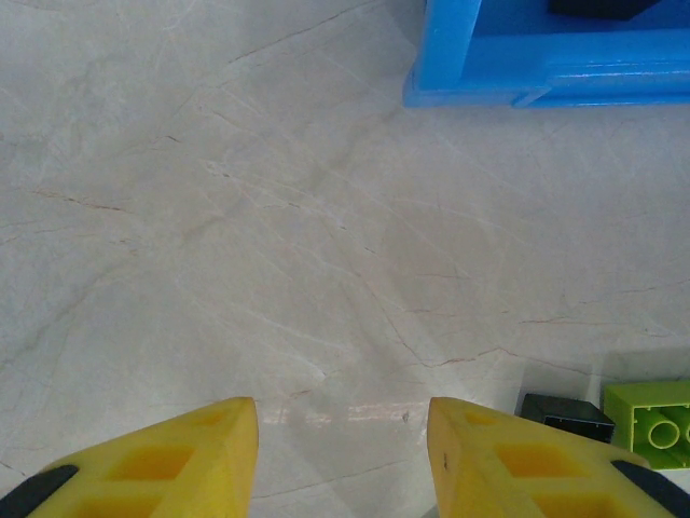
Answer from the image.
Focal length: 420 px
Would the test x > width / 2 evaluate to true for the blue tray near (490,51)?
yes
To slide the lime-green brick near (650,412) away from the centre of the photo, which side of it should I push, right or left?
left
